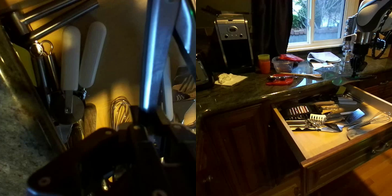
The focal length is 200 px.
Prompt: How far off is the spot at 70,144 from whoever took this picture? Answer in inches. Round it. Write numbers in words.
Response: Fifteen inches

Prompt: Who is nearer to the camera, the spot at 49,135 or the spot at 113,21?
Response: The spot at 49,135

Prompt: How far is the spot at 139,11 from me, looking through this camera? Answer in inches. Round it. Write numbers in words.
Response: Twelve inches

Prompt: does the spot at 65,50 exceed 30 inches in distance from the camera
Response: No

